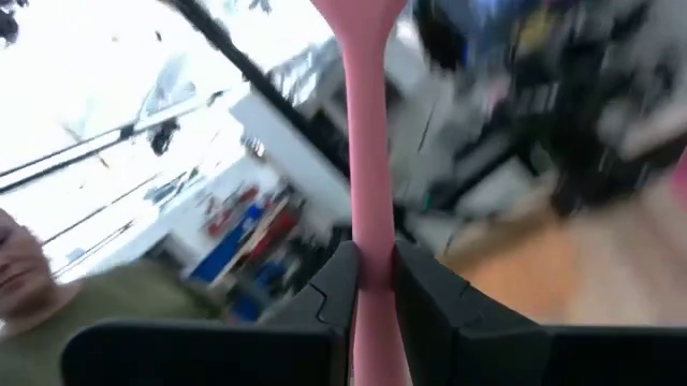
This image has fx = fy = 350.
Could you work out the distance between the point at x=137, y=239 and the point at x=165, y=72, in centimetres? I'd say 176cm.
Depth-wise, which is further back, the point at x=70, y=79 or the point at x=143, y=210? The point at x=143, y=210 is the farther one.
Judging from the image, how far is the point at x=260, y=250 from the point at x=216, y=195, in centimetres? Around 82cm.
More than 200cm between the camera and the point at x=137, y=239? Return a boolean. true
